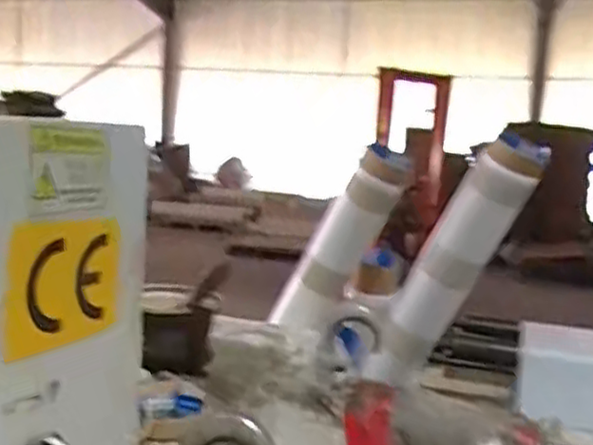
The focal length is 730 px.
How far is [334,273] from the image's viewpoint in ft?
4.070

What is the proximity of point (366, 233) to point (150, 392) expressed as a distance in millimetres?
569

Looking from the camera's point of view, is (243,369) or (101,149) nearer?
(101,149)

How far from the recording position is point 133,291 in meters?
0.557

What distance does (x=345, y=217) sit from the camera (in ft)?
3.896

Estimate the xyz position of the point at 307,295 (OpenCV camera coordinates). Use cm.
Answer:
(1.9, 12.7, 127.2)

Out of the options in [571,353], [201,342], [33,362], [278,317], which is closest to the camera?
[33,362]

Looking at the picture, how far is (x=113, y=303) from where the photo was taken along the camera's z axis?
50.6cm

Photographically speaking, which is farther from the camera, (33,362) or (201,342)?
(201,342)

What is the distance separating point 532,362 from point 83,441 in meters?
1.645

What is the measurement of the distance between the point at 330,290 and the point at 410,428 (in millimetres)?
536

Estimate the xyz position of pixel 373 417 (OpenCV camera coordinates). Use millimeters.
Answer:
(79, 202, 756)

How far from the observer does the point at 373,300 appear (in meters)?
1.266

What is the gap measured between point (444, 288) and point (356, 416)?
42.0 centimetres

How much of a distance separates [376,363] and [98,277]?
2.497 ft

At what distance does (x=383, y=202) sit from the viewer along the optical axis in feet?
3.893

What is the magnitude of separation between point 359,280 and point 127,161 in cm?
83.0

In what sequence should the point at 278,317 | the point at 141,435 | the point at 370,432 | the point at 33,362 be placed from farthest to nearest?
the point at 278,317 → the point at 370,432 → the point at 141,435 → the point at 33,362

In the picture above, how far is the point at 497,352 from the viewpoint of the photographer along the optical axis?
1.999 m

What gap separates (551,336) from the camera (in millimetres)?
2088

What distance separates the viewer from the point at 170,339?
2.892ft

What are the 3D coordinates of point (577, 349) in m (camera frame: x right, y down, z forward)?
(0.750, 0.339, 1.985)
